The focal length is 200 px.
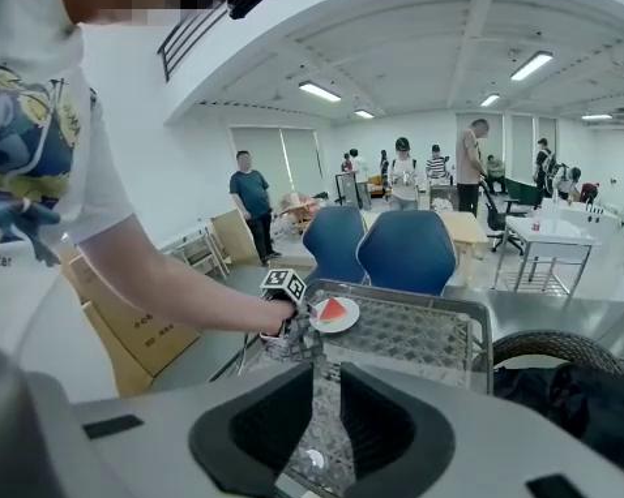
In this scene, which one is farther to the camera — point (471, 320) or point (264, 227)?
point (264, 227)

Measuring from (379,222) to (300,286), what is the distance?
57.6cm

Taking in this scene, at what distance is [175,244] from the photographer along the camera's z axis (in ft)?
7.588

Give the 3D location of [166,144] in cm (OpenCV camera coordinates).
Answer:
(-214.9, -158.3, 244.1)

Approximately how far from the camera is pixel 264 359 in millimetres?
485

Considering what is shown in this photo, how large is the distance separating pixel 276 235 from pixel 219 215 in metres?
1.478

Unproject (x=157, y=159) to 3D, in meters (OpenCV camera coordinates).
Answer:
(-2.214, -1.317, 2.370)

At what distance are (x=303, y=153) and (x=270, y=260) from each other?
146.53 inches

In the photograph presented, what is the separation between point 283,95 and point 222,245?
309.8cm

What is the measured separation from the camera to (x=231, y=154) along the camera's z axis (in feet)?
11.241

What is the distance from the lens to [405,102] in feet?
14.064

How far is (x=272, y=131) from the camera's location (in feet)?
14.296

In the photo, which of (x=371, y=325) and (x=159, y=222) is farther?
(x=159, y=222)

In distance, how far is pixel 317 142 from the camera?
18.606 ft

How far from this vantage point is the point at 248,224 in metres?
2.916

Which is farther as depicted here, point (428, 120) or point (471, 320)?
point (428, 120)

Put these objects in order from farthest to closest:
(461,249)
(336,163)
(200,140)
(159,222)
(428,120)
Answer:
(336,163)
(428,120)
(200,140)
(159,222)
(461,249)

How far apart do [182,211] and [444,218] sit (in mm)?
3423

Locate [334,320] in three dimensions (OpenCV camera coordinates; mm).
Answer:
(64, 204, 538)

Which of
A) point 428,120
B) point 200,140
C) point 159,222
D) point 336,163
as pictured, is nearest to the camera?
point 159,222

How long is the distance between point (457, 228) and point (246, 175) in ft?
8.894

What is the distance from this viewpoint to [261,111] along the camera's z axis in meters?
3.884

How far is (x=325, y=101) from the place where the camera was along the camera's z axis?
13.415 ft
